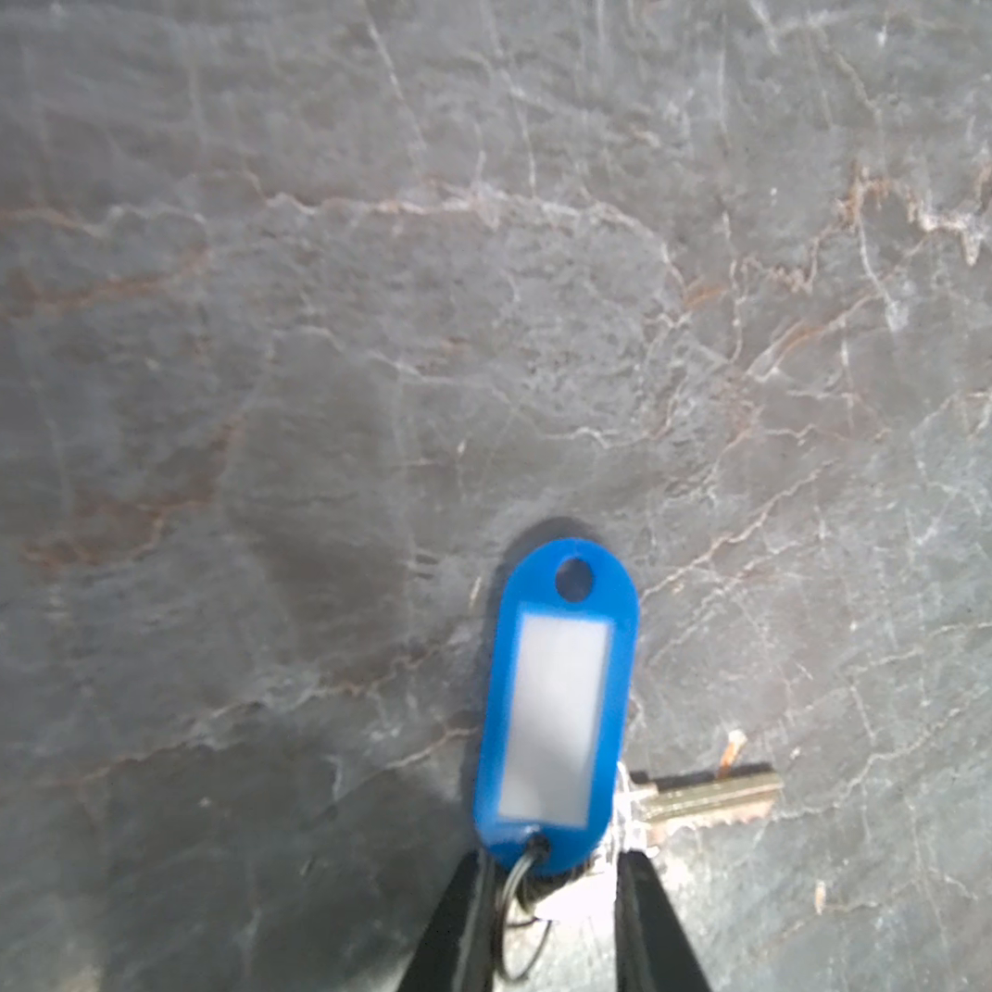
**How should the jaws travel relative to themselves to get to the blue tag at (x=558, y=711)? No need to be exact.**
0 centimeters to the right, 2 centimeters up, 1 centimeter forward

**is the silver key at (x=708, y=799) more right than the gripper fingers**
yes

**Ignoring left-right and up-down, how far ahead of the fingers along the gripper's pointing direction is the silver key at (x=708, y=799)? No need to be exact.**
approximately 2 centimeters

